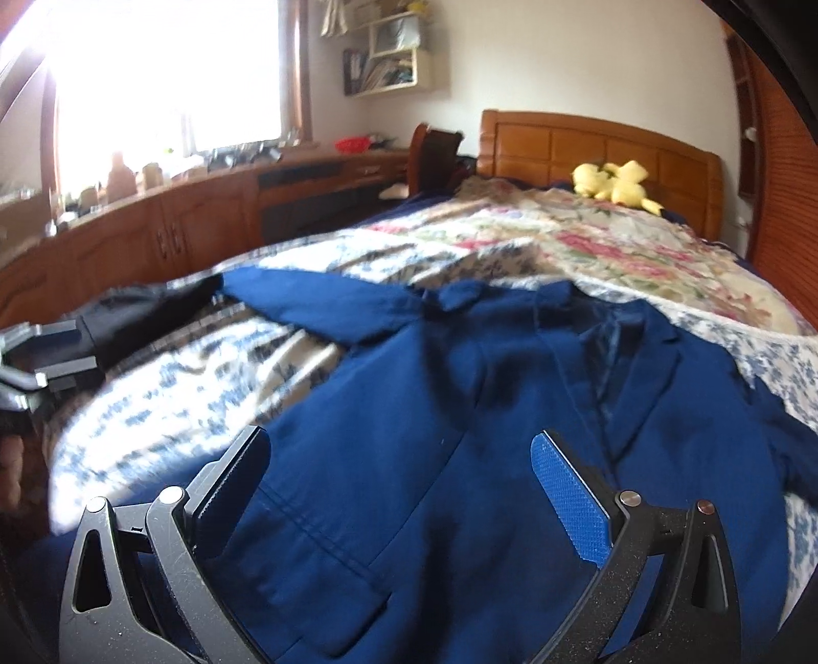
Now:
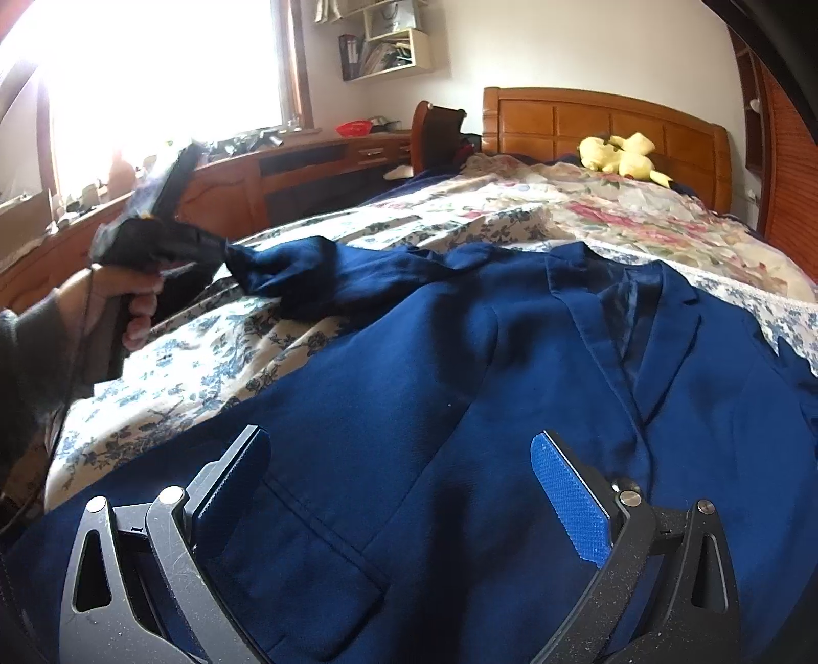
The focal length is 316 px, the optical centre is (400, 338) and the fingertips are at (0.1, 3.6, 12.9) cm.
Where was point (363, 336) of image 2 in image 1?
[362, 371]
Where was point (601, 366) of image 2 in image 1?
[578, 408]
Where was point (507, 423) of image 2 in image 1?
[493, 458]
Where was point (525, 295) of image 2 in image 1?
[512, 335]
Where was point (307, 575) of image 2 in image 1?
[320, 585]
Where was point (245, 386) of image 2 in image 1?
[252, 418]
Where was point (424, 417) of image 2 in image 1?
[419, 450]
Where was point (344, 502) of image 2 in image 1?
[351, 525]
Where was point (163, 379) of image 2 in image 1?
[168, 400]
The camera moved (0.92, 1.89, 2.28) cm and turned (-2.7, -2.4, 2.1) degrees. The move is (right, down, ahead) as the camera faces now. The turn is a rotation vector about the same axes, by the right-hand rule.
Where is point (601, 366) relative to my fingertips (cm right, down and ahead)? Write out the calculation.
Match in image 1: (578, 408)
Lens distortion: too large to triangulate
Estimated depth ≈ 20.5 cm
Right of the camera ≈ 15.3 cm
Down from the camera ≈ 2.1 cm
From the fingertips = (right, down, depth) - fingertips = (15.3, 2.1, 20.5) - (0.1, 3.6, 12.9) = (15.2, -1.5, 7.6) cm
If I closed now, would that point be between the fingertips? no
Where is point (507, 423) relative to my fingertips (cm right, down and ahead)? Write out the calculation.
Match in image 1: (493, 458)
Lens distortion: too large to triangulate
Estimated depth ≈ 16.4 cm
Right of the camera ≈ 5.9 cm
Down from the camera ≈ 4.7 cm
From the fingertips = (right, down, depth) - fingertips = (5.9, 4.7, 16.4) - (0.1, 3.6, 12.9) = (5.8, 1.1, 3.5) cm
If I closed now, would that point be between the fingertips? no
